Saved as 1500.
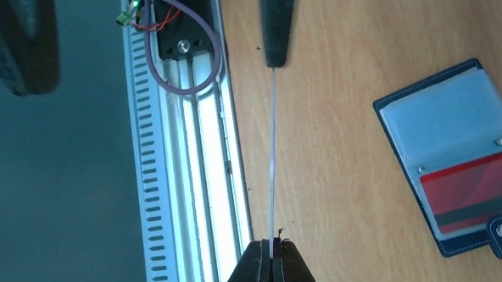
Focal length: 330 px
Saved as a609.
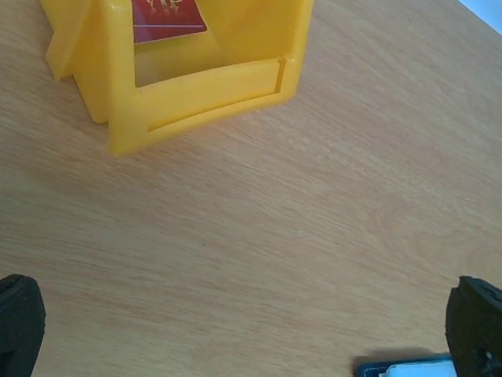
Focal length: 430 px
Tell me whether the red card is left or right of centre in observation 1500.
right
